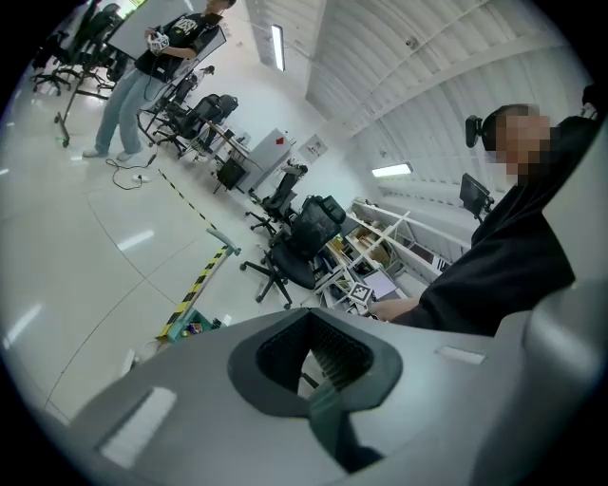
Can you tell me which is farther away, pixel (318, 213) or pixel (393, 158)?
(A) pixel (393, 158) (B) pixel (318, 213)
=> (A) pixel (393, 158)
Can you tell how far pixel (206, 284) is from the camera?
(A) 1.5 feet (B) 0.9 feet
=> (A) 1.5 feet
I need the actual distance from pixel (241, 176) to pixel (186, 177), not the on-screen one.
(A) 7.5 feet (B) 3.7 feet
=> (B) 3.7 feet
